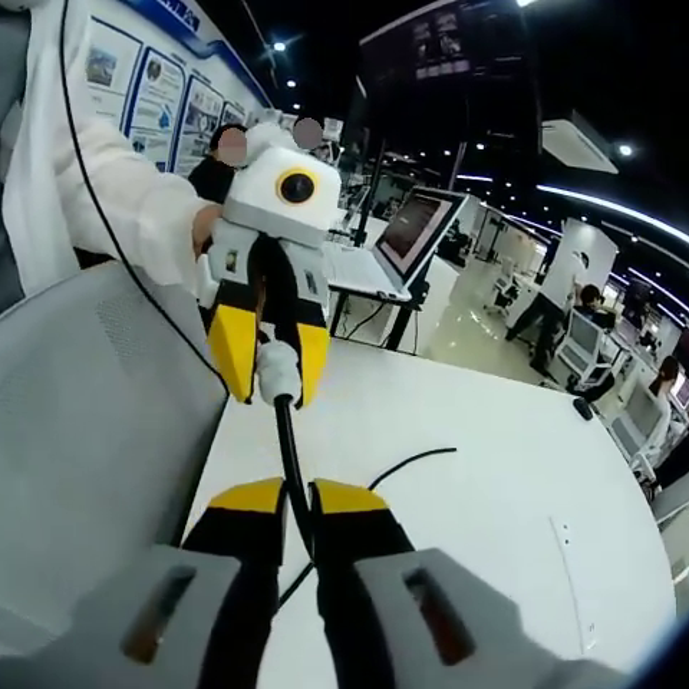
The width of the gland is 1.9 cm.
